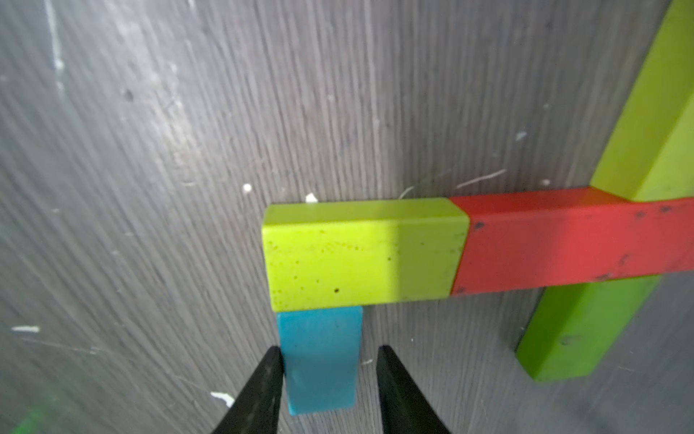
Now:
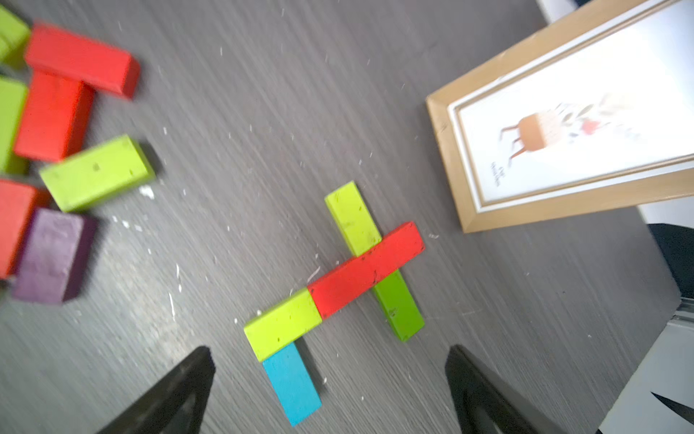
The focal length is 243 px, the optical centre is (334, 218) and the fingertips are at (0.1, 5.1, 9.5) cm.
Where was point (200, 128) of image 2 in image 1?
out of view
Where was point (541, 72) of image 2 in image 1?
out of view
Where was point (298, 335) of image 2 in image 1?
[381, 301]
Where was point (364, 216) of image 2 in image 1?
out of view
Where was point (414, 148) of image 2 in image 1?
out of view
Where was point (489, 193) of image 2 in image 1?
out of view
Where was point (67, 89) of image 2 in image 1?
out of view
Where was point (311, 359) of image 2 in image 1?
[368, 331]
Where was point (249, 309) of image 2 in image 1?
[292, 179]
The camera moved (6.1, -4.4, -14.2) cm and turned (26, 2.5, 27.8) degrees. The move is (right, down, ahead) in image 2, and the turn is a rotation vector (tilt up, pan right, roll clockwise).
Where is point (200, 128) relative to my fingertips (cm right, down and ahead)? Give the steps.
Same point in image 1: out of view, so can't triangulate
Depth ≈ 20.9 cm
Right of the camera ≈ -11.5 cm
Down from the camera ≈ -7.2 cm
From the fingertips = (right, down, depth) - fingertips = (-11.5, -7.2, 20.9) - (0.1, 5.1, 9.5) = (-11.6, -12.3, 11.4) cm
If I closed now, would that point be between the fingertips? no
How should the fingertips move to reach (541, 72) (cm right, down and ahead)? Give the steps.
Same point in image 1: out of view, so can't triangulate
Depth ≈ 20.3 cm
Right of the camera ≈ 17.4 cm
Down from the camera ≈ -11.4 cm
From the fingertips = (right, down, depth) - fingertips = (17.4, -11.4, 20.3) - (0.1, 5.1, 9.5) = (17.3, -16.5, 10.8) cm
If I closed now, would that point be between the fingertips? no
